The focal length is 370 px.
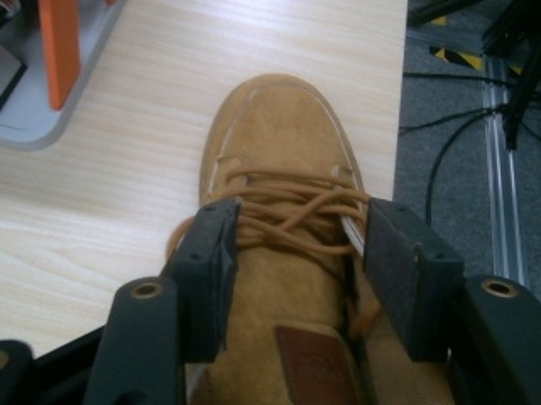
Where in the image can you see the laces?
(288,210)

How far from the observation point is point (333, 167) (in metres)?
0.203

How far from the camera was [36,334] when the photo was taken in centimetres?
22.8

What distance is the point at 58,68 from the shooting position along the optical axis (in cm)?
24.7

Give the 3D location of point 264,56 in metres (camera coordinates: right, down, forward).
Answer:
(-0.005, -0.128, 0.321)

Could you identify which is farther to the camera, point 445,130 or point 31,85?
point 445,130

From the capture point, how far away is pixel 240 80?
0.310 m

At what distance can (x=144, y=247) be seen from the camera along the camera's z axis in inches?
10.01

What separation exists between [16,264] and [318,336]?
20.9 cm

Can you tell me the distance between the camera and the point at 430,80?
1185 mm

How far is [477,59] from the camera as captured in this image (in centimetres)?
123.2

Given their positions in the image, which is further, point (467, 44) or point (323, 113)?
point (467, 44)

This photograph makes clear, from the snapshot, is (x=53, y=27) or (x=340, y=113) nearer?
(x=53, y=27)

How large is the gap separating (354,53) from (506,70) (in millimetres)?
1185

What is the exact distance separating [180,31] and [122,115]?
0.095m

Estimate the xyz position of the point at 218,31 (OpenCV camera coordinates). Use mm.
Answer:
(-46, -152, 324)

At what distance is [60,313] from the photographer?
23.4 centimetres

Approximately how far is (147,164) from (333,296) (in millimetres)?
177
